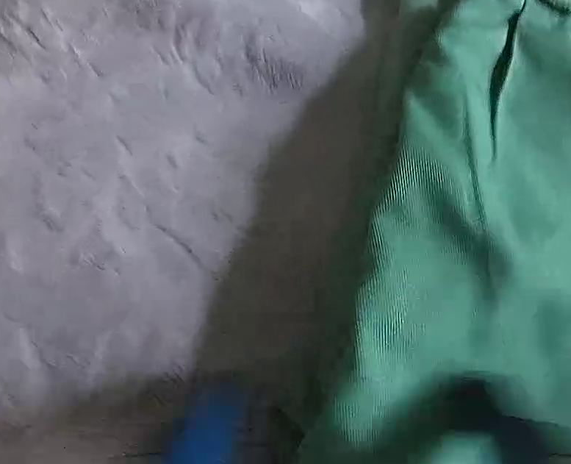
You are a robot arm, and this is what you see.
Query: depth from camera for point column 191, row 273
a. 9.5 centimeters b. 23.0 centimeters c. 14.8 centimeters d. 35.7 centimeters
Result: c.
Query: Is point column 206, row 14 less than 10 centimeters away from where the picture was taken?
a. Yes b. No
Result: b.
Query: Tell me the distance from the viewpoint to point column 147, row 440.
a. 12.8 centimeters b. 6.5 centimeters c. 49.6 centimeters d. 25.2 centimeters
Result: a.
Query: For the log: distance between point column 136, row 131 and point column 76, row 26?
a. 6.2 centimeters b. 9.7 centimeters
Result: a.
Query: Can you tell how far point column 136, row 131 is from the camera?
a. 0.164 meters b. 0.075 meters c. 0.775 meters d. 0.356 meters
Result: a.
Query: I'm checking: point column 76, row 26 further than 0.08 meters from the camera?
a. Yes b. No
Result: a.
